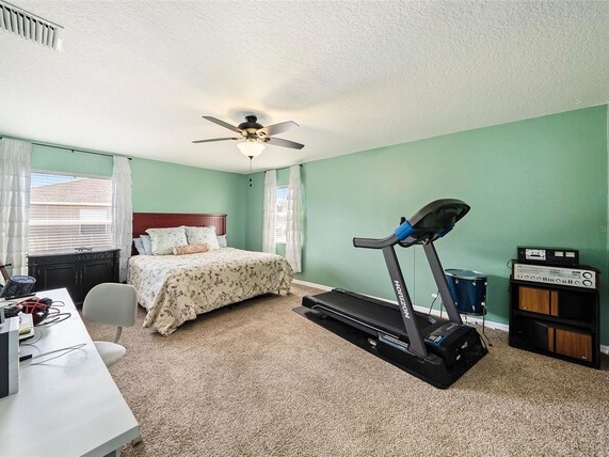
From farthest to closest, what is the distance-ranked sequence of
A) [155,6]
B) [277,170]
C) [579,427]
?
[277,170]
[579,427]
[155,6]

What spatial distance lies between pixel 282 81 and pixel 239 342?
2.45 meters

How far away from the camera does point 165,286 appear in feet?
9.03

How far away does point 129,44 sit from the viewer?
155 centimetres

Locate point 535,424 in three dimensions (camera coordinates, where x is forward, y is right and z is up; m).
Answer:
(1.61, 1.43, -1.21)

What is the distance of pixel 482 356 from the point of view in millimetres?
2302

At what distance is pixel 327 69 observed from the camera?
6.10ft

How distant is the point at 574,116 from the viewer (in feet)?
8.39

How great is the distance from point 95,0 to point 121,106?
4.38 ft

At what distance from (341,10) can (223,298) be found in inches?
120

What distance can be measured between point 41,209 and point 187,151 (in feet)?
7.09

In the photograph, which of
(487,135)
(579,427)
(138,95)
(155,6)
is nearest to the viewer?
(155,6)

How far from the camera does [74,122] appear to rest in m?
2.74

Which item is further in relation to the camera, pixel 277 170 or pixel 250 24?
pixel 277 170

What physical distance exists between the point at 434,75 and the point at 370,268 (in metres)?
2.67

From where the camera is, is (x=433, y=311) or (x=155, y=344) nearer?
(x=155, y=344)

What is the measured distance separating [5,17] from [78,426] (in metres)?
2.10

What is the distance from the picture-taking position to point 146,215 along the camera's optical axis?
4.38 meters

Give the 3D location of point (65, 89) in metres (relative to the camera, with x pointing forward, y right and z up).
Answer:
(2.05, -2.02, 1.17)

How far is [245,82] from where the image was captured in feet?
6.58

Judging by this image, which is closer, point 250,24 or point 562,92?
point 250,24

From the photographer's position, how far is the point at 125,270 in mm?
3985

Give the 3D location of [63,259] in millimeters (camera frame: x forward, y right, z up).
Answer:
(3270, -3252, -425)
